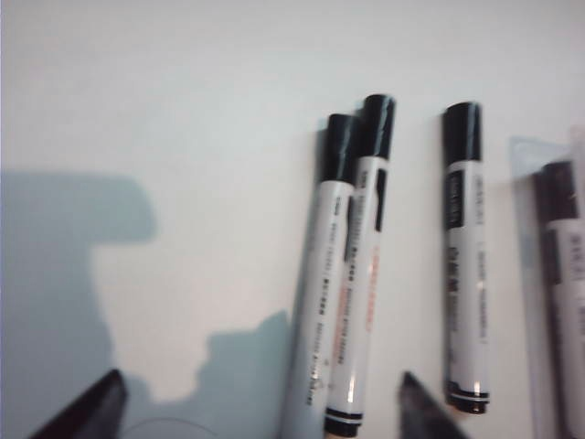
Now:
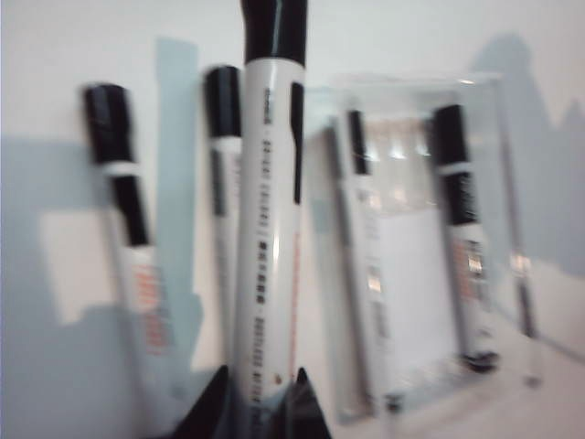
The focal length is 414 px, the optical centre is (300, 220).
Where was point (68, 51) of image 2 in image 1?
[353, 75]
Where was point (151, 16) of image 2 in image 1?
[412, 60]
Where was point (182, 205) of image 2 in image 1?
[418, 213]
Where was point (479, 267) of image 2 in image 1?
out of view
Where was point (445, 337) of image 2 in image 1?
out of view
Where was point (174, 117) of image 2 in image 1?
[419, 140]
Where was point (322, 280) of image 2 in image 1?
[523, 311]
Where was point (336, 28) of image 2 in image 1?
[546, 94]
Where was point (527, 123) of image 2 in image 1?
out of view
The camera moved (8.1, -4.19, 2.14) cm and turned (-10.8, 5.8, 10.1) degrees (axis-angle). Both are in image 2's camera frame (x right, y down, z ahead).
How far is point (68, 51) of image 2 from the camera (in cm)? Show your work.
In image 1: (353, 75)
Lens distortion: small
Corrected for the turn = (353, 75) rotated by (10.8, -5.8, -10.1) degrees = (278, -23)
Parallax in x = 278 - 68 = 210 px
Pixels from centre = 278 - 300 = -22 px
Depth = (focal length * move right - pixels from centre * move ahead) / parallax = (414 * 8.1 - (-22) * 2.14) / 210 = (3353.4 - (-47.08)) / 210 = 3400.48 / 210 = 16.2 cm
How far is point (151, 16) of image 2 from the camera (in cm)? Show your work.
In image 1: (412, 60)
Lens distortion: small
Corrected for the turn = (412, 60) rotated by (10.8, -5.8, -10.1) degrees = (338, -49)
Parallax in x = 338 - 151 = 187 px
Pixels from centre = 338 - 300 = 38 px
Depth = (focal length * move right - pixels from centre * move ahead) / parallax = (414 * 8.1 - 38 * 2.14) / 187 = (3353.4 - 81.32) / 187 = 3272.08 / 187 = 17.5 cm
